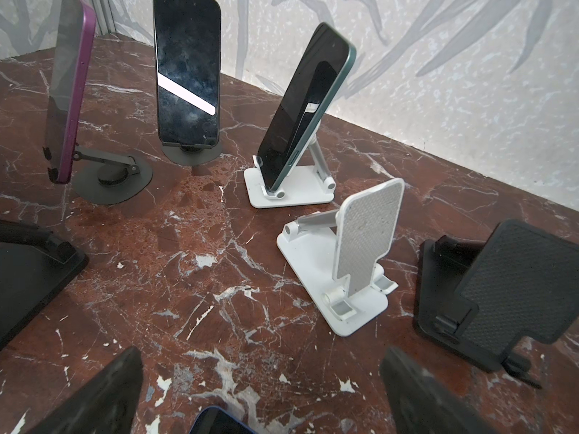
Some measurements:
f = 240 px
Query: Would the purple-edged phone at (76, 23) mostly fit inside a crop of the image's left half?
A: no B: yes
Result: B
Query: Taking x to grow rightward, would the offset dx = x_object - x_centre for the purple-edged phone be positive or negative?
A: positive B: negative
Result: B
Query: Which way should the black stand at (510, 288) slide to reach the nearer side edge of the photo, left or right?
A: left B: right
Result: B
